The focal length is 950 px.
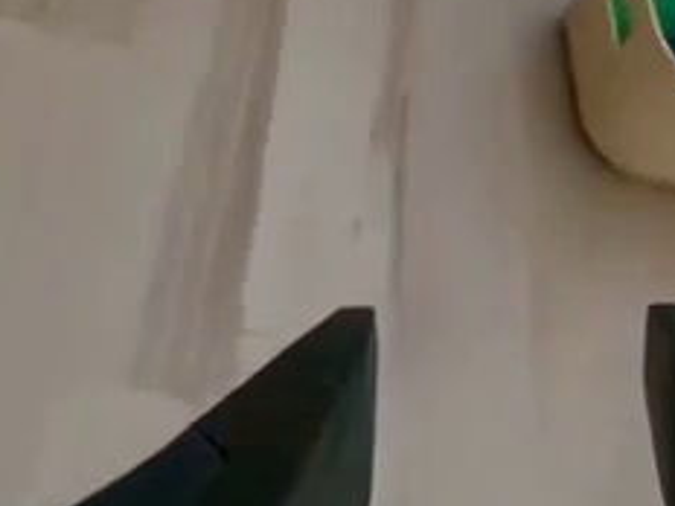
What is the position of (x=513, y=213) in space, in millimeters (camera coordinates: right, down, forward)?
(61, -14, 321)

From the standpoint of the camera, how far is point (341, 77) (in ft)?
1.044

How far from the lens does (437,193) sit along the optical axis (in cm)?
31.3

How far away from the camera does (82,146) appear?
0.885 ft

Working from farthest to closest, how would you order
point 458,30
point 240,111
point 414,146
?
point 458,30 → point 414,146 → point 240,111

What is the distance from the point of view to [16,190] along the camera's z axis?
0.841 feet

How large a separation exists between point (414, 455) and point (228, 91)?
0.408 feet

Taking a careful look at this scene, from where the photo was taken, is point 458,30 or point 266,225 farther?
point 458,30

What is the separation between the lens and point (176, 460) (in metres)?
0.072

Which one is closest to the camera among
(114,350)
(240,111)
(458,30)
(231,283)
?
(114,350)

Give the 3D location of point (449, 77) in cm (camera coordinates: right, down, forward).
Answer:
(4.1, -6.4, 33.8)

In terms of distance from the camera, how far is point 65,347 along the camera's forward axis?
0.797 feet

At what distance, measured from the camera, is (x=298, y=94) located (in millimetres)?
308

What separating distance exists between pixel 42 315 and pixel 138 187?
0.151ft

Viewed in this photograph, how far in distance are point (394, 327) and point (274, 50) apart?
0.331ft

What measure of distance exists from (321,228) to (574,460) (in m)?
0.105

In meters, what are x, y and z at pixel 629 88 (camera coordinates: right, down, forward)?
(0.102, -0.057, 0.317)

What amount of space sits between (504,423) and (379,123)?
0.106 meters

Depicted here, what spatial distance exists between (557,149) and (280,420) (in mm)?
284

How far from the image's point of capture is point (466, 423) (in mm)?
277

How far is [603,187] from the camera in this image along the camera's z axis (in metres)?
0.344

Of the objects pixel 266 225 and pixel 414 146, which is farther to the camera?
pixel 414 146
